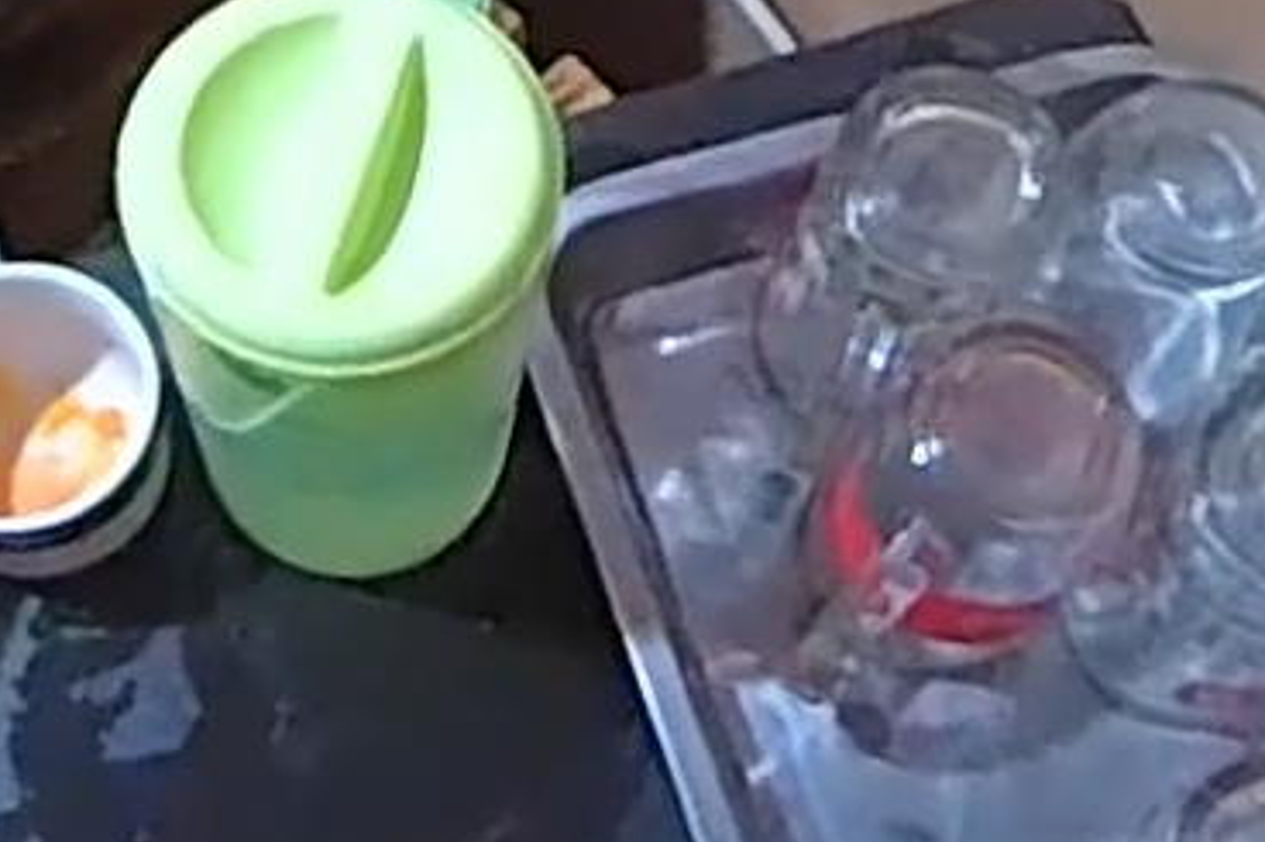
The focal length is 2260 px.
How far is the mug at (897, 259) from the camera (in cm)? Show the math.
Opposite edges: (995, 76), (793, 421)
Real size ≈ 12.3 cm
Size in the image = √((995 − 793)² + (421 − 76)²) = 400 px
Distance = focal length × real size / size in the image = 2260 × 12.3 / 400 = 69.5 cm
